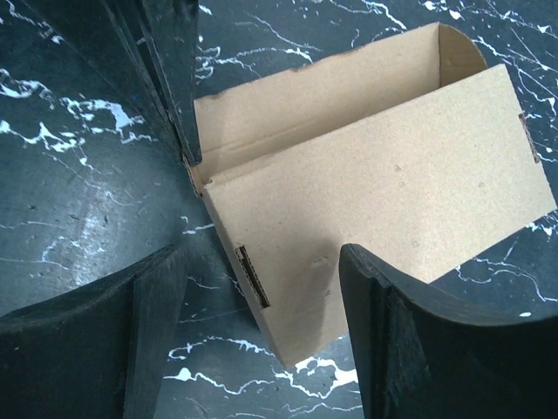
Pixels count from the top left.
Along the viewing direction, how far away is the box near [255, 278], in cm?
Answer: 14.9
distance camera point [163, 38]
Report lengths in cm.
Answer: 11.0
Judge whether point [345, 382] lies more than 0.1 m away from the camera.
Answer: Yes
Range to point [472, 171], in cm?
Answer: 18.1
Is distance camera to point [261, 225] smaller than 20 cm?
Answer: Yes
